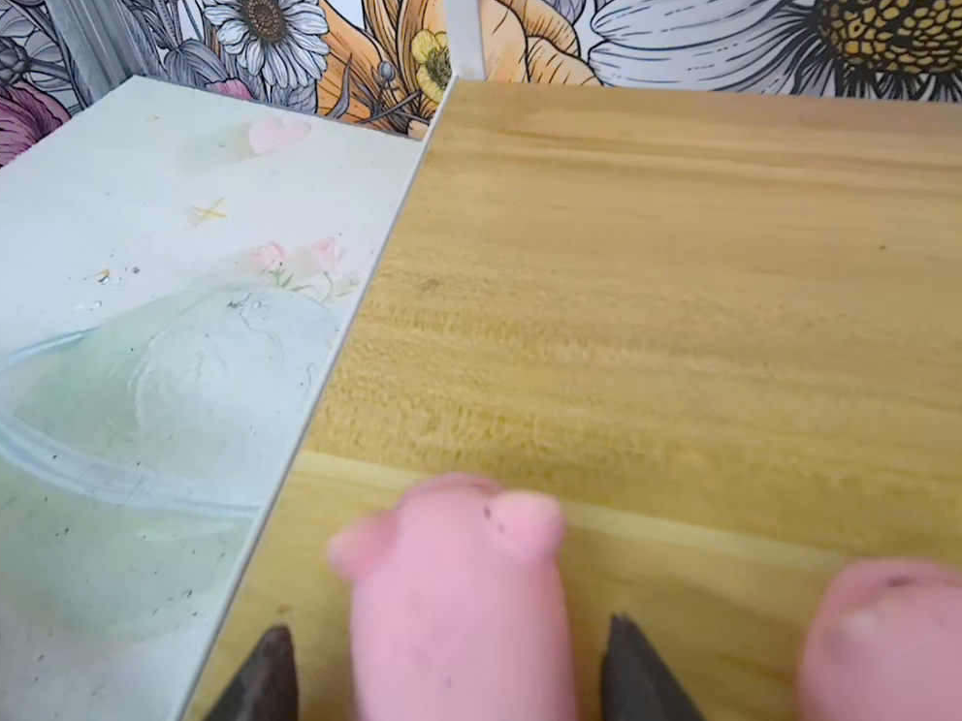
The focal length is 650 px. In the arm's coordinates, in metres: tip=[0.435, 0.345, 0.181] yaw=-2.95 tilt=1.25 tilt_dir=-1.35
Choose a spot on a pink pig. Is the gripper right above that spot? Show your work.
Pink pig: pixel (463, 668)
Where the gripper would land: (441, 659)
Gap right in the image ~ 0.004 m
Gap up in the image ~ -0.005 m
Image right, in the arm's axes = (cos(yaw), sin(yaw)) = (cos(-2.95), sin(-2.95)) = (-0.982, -0.190)
Image up, in the arm's axes = (-sin(yaw), cos(yaw)) = (0.190, -0.982)
Move = gap right * image right + gap up * image up = 0.004 * (-0.982, -0.190) + (-0.005) * (0.190, -0.982) = (-0.005, 0.004) m
Target = tip + move = (0.435, 0.345) + (-0.005, 0.004) = (0.430, 0.349) m
Distance to move = sqrt((-0.005)**2 + 0.004**2) = 0.006 m
Lined up (within 0.02 m)? 0.006 < 0.02, so yes
